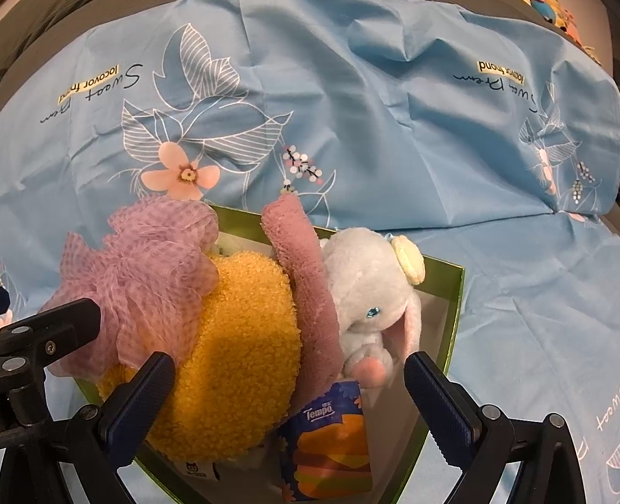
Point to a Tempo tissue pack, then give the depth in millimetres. <329, 446>, 126 millimetres
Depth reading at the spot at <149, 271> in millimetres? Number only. 108
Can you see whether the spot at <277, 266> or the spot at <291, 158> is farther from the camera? spot at <291, 158>
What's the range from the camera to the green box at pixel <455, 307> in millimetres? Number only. 152
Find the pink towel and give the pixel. <305, 290>
